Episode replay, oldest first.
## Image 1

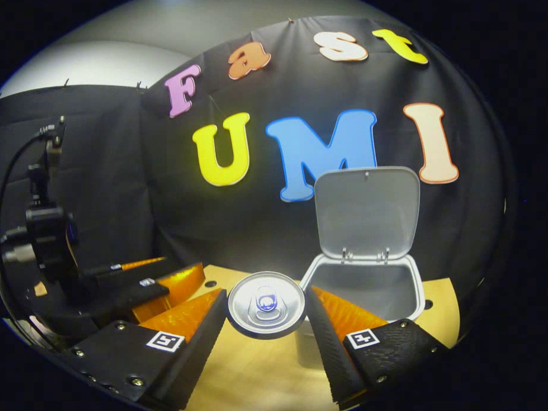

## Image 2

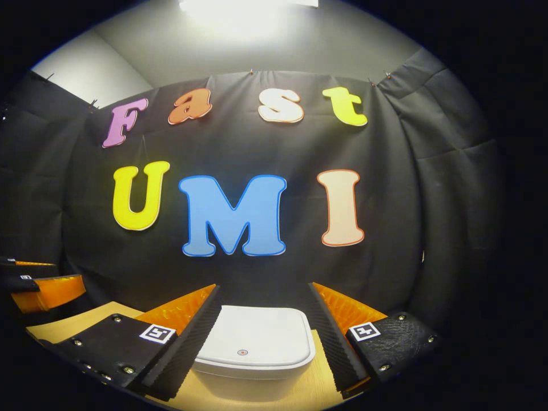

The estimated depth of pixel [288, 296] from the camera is 22 inches.
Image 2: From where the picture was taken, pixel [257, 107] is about 25 inches away.
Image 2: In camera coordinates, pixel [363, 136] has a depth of 25 inches.
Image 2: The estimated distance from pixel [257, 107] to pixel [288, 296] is 32 inches.
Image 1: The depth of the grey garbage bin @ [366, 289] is 13 inches.
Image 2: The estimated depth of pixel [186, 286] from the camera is 21 inches.
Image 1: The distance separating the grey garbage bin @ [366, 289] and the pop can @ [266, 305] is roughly 13 inches.
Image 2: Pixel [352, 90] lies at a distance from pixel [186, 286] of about 48 inches.
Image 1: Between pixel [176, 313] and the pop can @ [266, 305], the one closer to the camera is pixel [176, 313].
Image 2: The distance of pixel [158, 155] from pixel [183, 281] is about 22 inches.
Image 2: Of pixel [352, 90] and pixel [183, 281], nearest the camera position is pixel [183, 281].
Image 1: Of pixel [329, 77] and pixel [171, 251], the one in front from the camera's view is pixel [329, 77].
